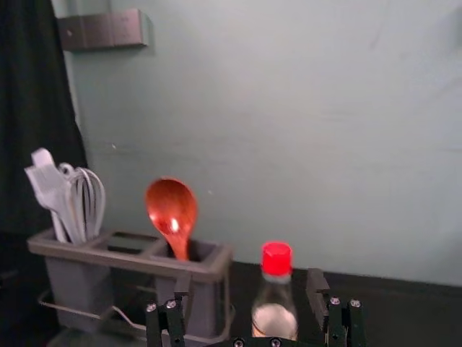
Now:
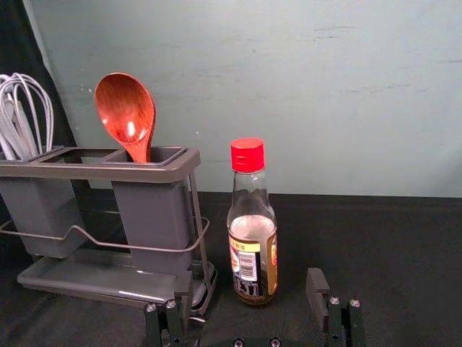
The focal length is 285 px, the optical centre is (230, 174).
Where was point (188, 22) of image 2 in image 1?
[211, 95]
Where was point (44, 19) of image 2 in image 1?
[82, 83]
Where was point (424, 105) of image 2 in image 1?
[425, 185]
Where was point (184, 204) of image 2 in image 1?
[216, 296]
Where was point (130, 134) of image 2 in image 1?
[173, 228]
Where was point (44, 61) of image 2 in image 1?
[76, 118]
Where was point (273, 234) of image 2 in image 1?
[295, 331]
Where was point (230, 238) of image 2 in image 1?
[254, 329]
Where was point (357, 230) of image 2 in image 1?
[366, 315]
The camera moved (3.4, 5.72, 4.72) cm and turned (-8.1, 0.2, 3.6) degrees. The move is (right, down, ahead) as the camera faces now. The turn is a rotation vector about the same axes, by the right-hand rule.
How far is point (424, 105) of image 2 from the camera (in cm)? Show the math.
Same point in image 1: (425, 185)
Lens distortion: small
With the camera's turn undone = (425, 185) rotated by (8.1, -0.2, -3.6) degrees = (424, 132)
Shift in y = 132 - 105 = 27 px
Pixels from centre = 132 - 174 = -42 px
Depth = (focal length · move down - pixels from centre · move ahead) / shift = (285 · 5.72 - (-42) · 4.72) / 27 = (1630.2 - (-198.24)) / 27 = 1828.44 / 27 = 67.7 cm
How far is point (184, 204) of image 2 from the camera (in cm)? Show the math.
Same point in image 1: (216, 296)
Lens distortion: small
With the camera's turn undone = (216, 296) rotated by (8.1, -0.2, -3.6) degrees = (222, 251)
Shift in y = 251 - 204 = 47 px
Pixels from centre = 251 - 174 = 77 px
Depth = (focal length · move down - pixels from centre · move ahead) / shift = (285 · 5.72 - 77 · 4.72) / 47 = (1630.2 - 363.44) / 47 = 1266.76 / 47 = 27.0 cm
